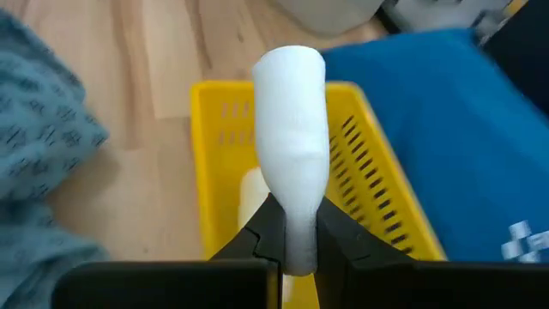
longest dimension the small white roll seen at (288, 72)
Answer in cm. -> 7.9
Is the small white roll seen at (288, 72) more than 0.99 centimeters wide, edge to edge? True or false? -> true
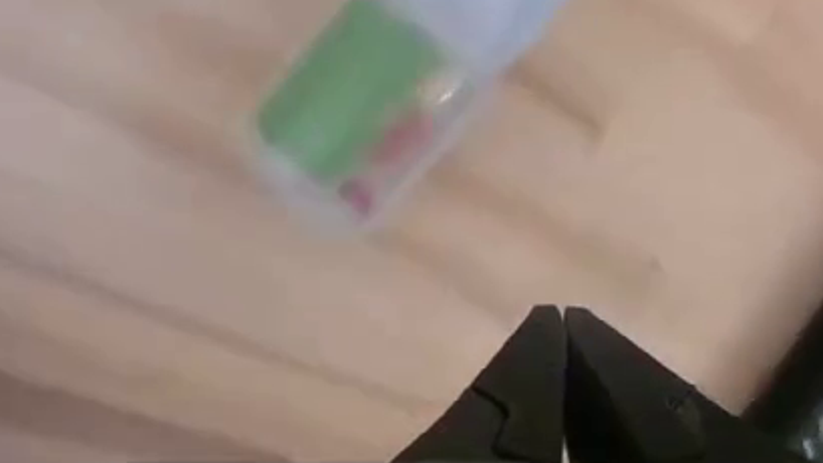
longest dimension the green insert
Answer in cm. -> 3.9
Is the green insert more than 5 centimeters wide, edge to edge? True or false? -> false
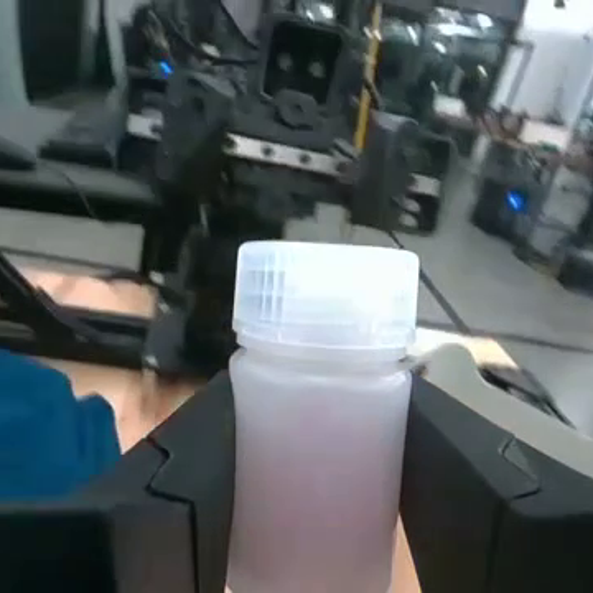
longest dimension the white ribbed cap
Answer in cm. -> 3.1
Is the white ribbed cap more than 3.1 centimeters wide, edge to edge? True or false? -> false
